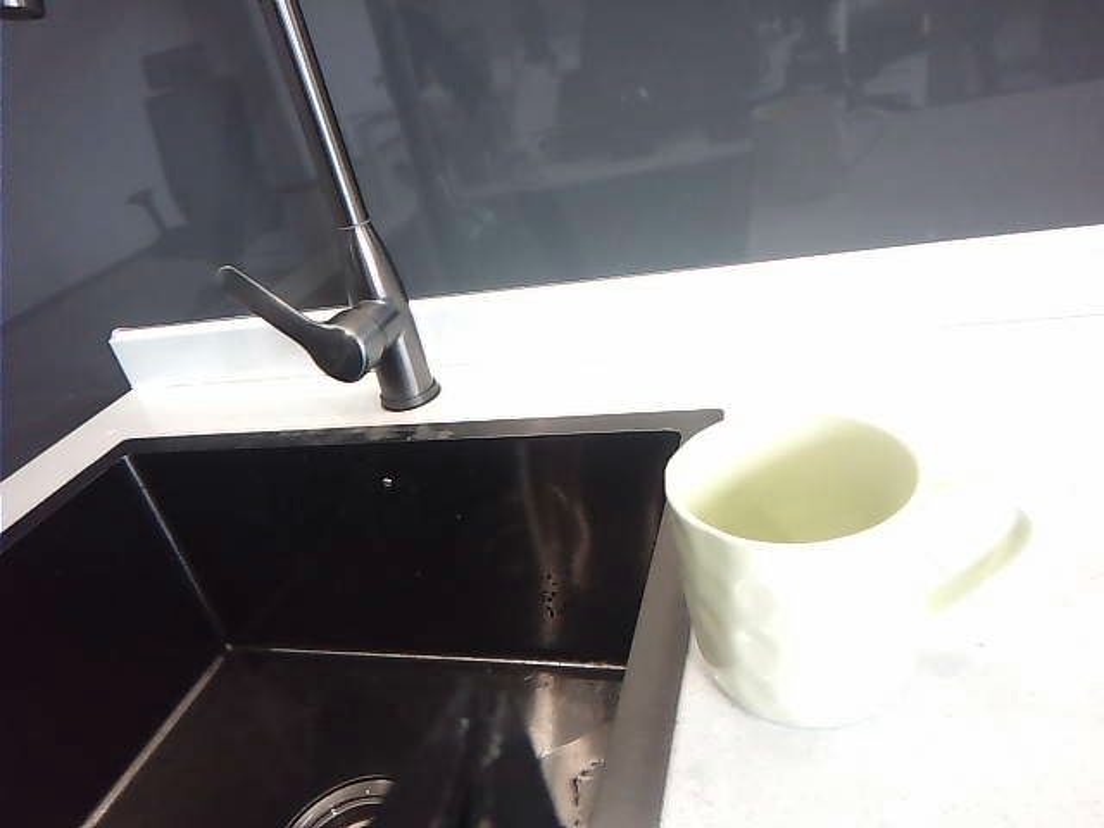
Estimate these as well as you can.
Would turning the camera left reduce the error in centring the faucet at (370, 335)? Yes.
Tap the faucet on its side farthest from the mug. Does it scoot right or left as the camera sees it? Right.
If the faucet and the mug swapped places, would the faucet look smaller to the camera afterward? No.
